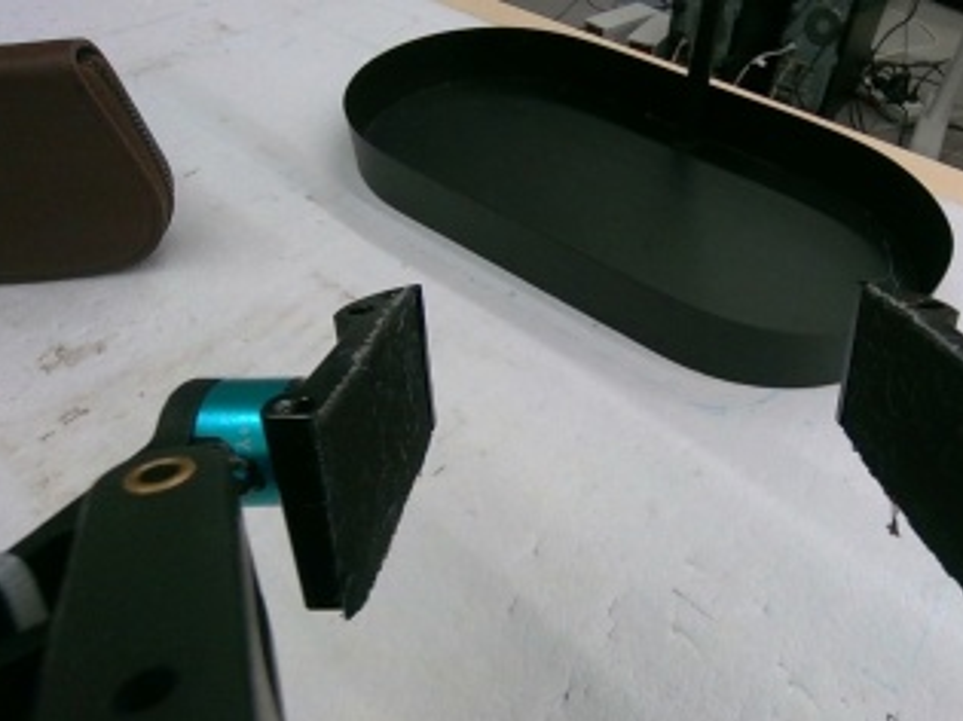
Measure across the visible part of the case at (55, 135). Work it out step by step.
Actual span ≈ 9.1 cm
Edge pixels: (55, 41), (55, 279)
Span in the image = 279 − 41 = 238 px
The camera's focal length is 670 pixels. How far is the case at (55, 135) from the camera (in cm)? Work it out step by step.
Distance = focal length × actual span / span in the image = 670 × 9.1 / 238 = 25.6 cm
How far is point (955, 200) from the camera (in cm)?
36.6
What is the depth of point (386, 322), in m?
0.10
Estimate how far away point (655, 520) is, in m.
0.21
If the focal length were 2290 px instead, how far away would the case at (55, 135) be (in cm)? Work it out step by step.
Distance = focal length × actual span / span in the image = 2290 × 9.1 / 238 = 87.6 cm
